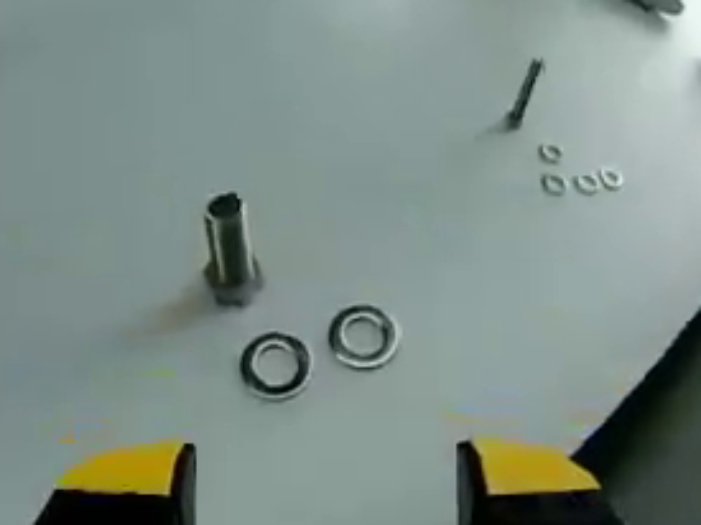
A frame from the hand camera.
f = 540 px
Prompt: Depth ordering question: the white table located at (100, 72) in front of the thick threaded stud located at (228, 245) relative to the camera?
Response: No.

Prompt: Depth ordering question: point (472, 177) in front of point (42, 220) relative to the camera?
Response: No.

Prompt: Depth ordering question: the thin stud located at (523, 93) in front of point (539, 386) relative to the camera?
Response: No.

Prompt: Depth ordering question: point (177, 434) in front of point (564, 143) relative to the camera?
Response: Yes.

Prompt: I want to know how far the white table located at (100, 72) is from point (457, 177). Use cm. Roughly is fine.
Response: Approx. 28 centimeters.

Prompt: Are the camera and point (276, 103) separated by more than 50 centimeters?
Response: No.

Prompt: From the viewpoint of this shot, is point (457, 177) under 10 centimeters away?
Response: No.

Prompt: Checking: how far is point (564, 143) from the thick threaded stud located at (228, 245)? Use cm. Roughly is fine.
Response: Approx. 27 centimeters.

